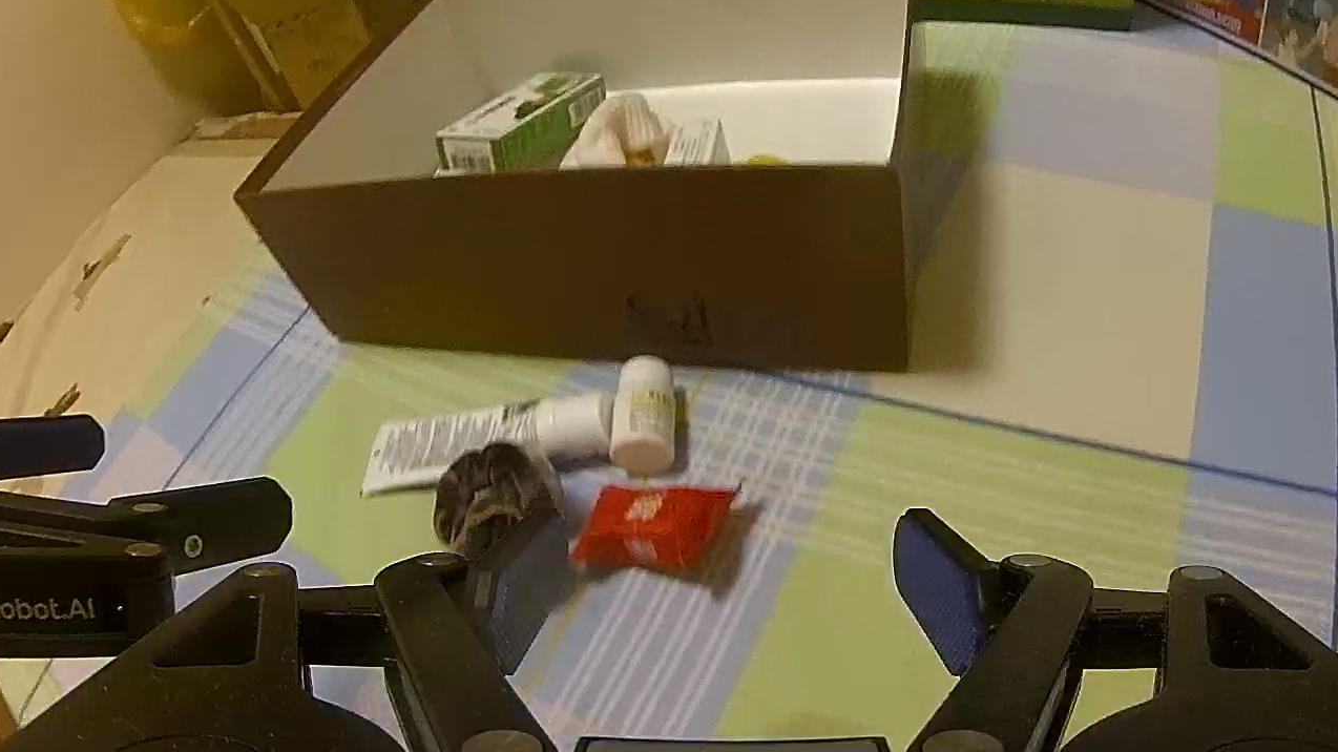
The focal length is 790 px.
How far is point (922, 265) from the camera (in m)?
0.392
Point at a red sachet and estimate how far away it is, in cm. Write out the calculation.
Position in the image: (653, 526)
Edges: (652, 570), (654, 487)
Apparent size = √((654 − 652)² + (570 − 487)²) = 83 px
Physical size ≈ 3.3 cm
Depth = focal length × physical size / apparent size = 790 × 3.3 / 83 = 31.4 cm
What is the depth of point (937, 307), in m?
0.372
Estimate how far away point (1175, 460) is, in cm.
29.1
